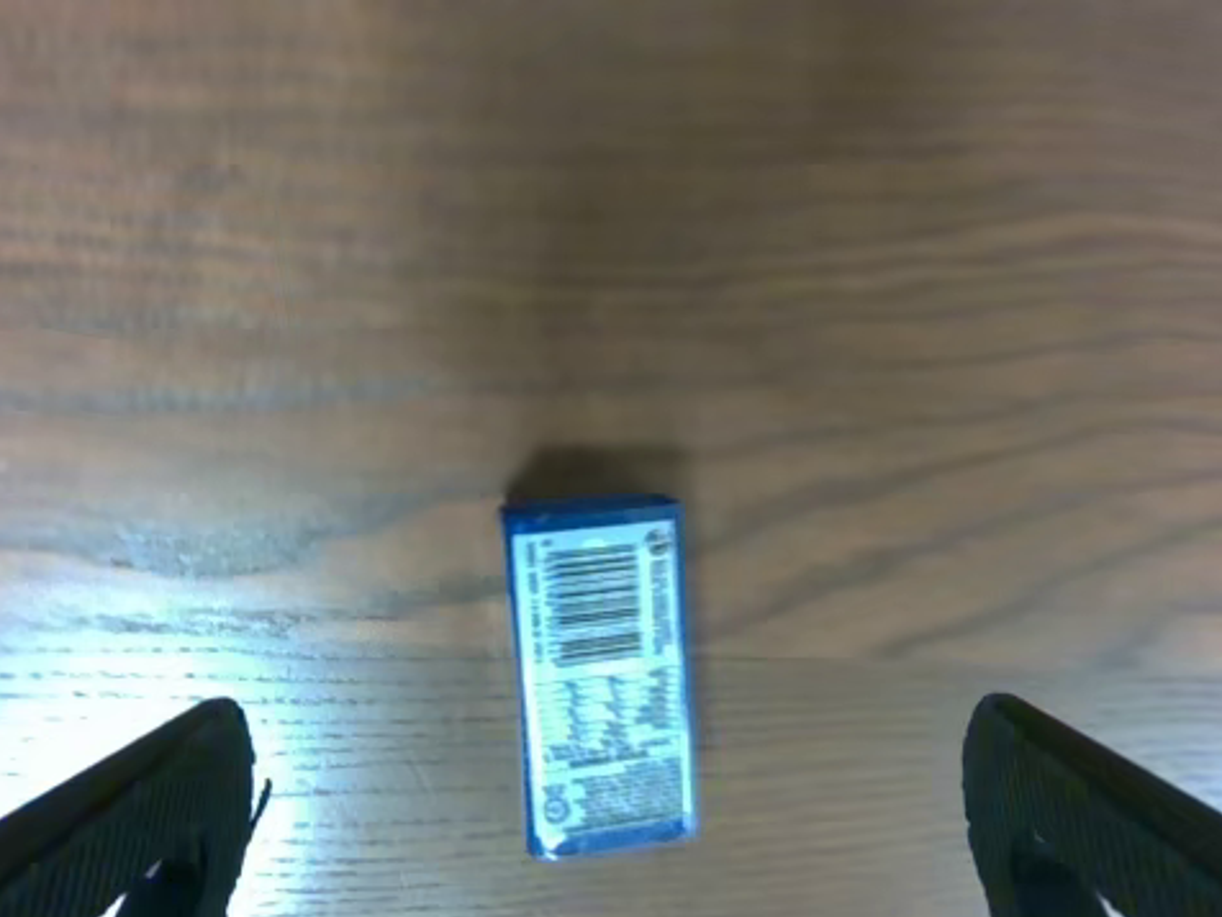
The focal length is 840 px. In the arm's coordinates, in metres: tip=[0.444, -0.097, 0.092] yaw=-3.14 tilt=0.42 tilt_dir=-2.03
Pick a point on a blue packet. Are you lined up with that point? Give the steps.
Blue packet: pixel (594, 548)
Spot straight below the gripper: (520, 603)
Error right in the image ≈ 0.015 m
Error up in the image ≈ 0.012 m
Image right, in the arm's axes = (cos(yaw), sin(yaw)) = (cos(-3.14), sin(-3.14)) = (-1.000, -0.002)
Image up, in the arm's axes = (-sin(yaw), cos(yaw)) = (0.002, -1.000)
Move = error right × image right + error up × image up = 0.015 × (-1.000, -0.002) + 0.012 × (0.002, -1.000) = (-0.015, -0.012) m
Goal = tip + move = (0.444, -0.097) + (-0.015, -0.012) = (0.429, -0.109) m
Distance to move = √((-0.015)² + (-0.012)²) = 0.019 m
Lined up (within 0.02 m)? 0.019 < 0.02, so yes
